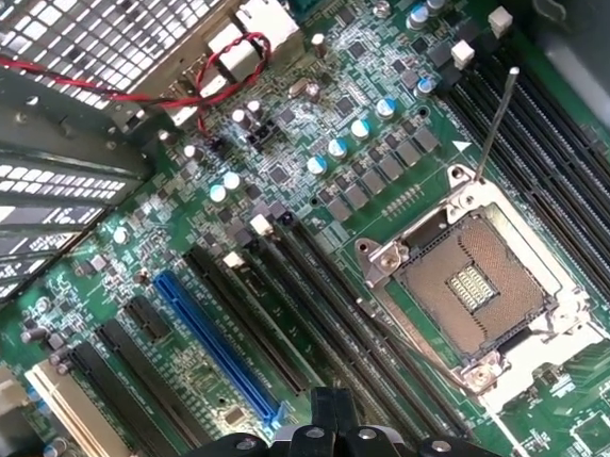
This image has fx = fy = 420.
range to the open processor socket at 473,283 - 7.9 inches
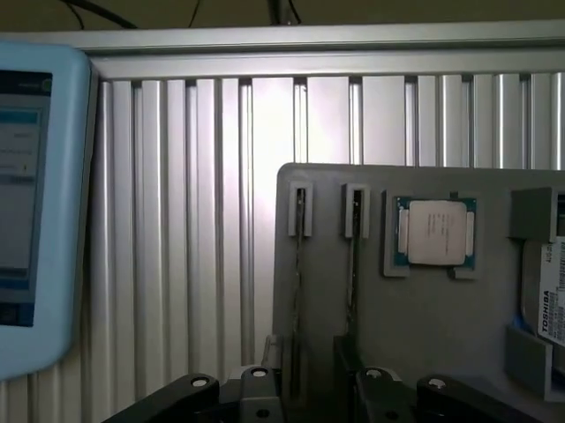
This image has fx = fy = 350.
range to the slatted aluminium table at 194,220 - 10.0 inches
